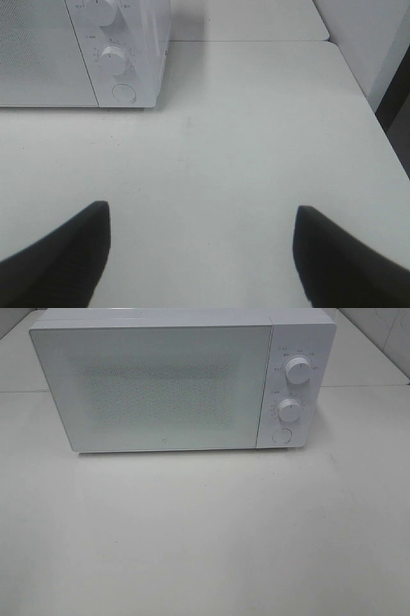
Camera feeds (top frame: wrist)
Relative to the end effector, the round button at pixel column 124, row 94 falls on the left.
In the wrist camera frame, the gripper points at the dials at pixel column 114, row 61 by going up.
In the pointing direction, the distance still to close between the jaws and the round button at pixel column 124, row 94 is 15.4 inches.
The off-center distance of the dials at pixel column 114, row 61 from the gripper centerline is 4.6 inches left.
